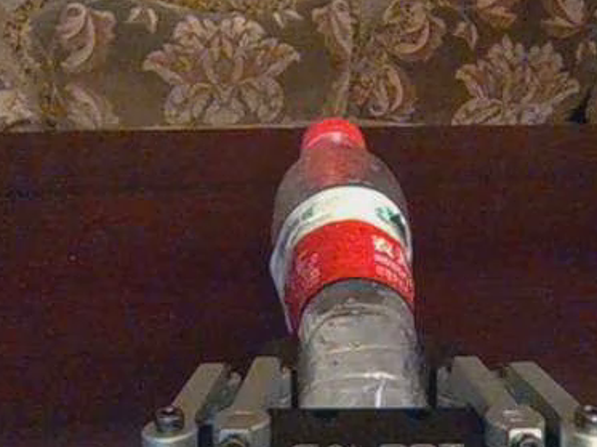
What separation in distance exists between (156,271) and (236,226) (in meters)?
0.052

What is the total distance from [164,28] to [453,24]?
60.9 centimetres

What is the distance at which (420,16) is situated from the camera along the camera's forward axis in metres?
1.325

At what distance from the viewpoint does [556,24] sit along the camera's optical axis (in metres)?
1.357

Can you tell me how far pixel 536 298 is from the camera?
0.301 metres

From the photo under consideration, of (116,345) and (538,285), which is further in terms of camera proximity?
(538,285)

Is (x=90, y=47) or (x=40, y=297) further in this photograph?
(x=90, y=47)

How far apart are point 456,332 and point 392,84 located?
1.149 metres

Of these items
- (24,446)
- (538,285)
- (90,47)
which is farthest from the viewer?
(90,47)

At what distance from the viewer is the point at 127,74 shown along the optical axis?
1249 millimetres

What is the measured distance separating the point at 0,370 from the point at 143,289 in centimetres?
6.7

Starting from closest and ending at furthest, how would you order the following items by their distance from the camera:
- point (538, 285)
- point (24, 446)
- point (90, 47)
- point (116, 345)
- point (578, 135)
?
point (24, 446) < point (116, 345) < point (538, 285) < point (578, 135) < point (90, 47)

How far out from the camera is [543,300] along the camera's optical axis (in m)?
0.301

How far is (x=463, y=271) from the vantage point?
31.3 cm

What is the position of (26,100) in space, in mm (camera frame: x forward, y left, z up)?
(1161, 495, 226)

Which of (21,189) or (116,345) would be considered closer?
(116,345)

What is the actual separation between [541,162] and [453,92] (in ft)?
3.276

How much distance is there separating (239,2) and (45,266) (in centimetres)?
115.2

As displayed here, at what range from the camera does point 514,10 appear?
1342 mm

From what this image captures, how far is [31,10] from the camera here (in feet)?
3.989

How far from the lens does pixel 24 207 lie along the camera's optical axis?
33.9cm

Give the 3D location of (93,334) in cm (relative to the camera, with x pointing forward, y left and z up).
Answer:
(26.8, 8.5, -4.6)

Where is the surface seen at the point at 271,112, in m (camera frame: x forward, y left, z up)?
(1.344, 0.057, 0.237)
